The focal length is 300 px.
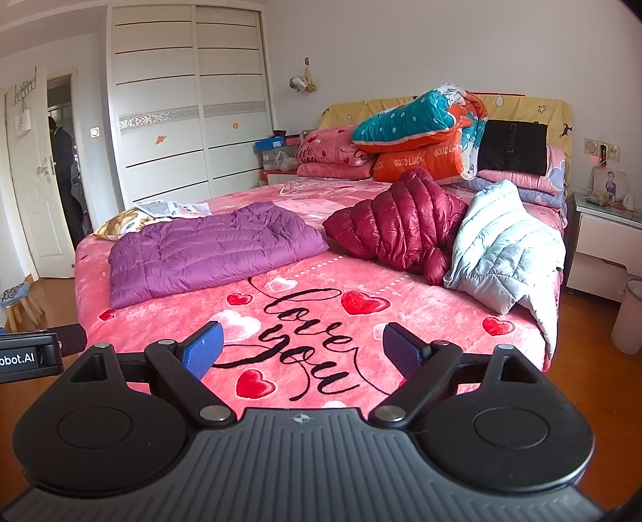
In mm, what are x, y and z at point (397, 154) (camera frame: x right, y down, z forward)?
(396, -525, 1359)

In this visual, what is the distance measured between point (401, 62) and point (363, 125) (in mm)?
640

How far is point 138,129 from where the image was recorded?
1929 mm

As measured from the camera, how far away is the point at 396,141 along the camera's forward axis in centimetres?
128.0

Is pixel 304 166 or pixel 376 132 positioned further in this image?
pixel 304 166

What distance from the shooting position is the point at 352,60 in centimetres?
183.1

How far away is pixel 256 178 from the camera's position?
2795 mm

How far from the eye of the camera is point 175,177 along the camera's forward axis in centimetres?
228.3

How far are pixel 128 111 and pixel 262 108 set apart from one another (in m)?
1.29

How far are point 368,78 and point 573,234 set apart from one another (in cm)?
165.8

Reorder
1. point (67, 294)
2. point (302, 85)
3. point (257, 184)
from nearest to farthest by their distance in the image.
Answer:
1. point (67, 294)
2. point (302, 85)
3. point (257, 184)

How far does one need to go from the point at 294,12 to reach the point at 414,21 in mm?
1199

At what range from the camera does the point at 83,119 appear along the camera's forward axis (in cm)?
181.4

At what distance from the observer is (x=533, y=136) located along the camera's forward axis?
1.02m

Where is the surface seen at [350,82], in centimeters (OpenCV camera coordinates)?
(25.2, -133.7, 194.0)

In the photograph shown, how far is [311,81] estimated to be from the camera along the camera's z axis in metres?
2.17

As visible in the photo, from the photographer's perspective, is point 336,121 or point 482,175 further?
point 336,121
